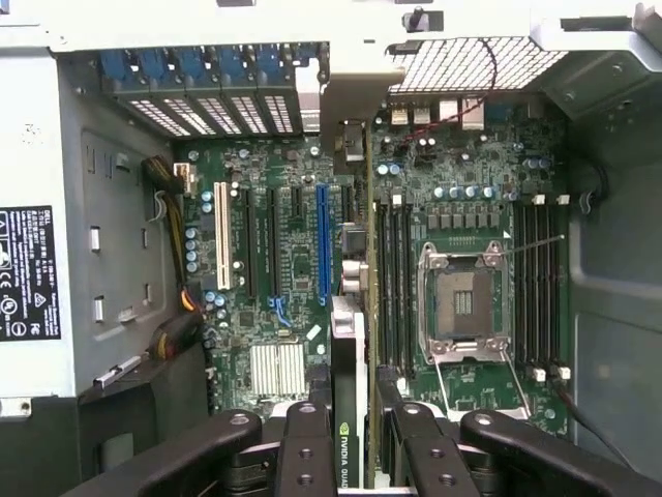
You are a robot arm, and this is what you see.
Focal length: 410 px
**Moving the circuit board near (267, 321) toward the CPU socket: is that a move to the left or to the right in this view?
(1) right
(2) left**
(1) right

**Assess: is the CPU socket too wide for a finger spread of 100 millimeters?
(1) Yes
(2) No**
(2) No

